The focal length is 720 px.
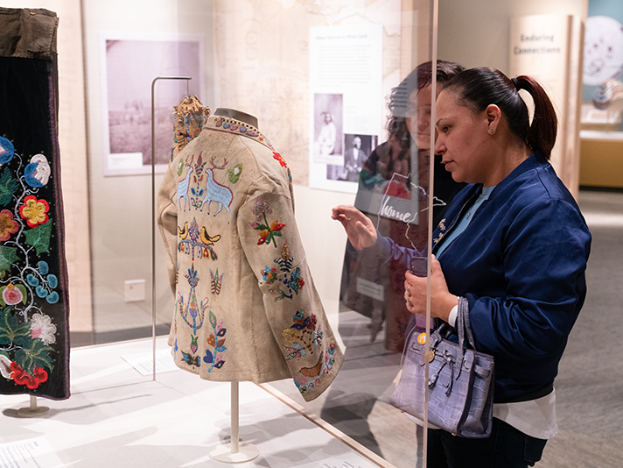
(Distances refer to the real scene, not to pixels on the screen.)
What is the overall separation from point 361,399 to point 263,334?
0.33m

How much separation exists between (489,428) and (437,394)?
0.14 metres

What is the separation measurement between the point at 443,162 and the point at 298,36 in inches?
19.6

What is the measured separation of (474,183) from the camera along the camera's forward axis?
5.72 ft

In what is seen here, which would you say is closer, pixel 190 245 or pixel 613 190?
pixel 190 245

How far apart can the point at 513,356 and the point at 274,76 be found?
92 centimetres

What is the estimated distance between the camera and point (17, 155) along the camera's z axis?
1.62 m

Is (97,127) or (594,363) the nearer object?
(97,127)

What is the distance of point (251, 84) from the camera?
6.19 ft

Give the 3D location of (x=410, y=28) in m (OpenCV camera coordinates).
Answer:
(0.23, -0.48, 1.69)

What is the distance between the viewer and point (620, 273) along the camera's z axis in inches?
272

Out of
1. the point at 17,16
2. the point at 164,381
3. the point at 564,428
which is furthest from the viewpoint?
the point at 564,428

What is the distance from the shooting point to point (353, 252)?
181cm

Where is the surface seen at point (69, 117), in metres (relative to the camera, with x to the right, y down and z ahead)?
(-0.59, -0.29, 1.76)

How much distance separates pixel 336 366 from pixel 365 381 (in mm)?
82

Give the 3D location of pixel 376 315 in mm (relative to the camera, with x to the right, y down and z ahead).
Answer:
(164, 206, 1812)

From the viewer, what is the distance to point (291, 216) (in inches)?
67.7

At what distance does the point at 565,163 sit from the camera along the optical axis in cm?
542

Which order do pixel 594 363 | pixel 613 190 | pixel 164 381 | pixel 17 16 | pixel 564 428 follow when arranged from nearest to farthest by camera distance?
1. pixel 17 16
2. pixel 164 381
3. pixel 564 428
4. pixel 594 363
5. pixel 613 190

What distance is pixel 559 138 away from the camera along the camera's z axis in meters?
5.29

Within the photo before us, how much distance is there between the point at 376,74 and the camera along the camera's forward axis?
5.70 feet

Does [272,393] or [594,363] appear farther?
[594,363]

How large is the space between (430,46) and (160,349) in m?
1.04
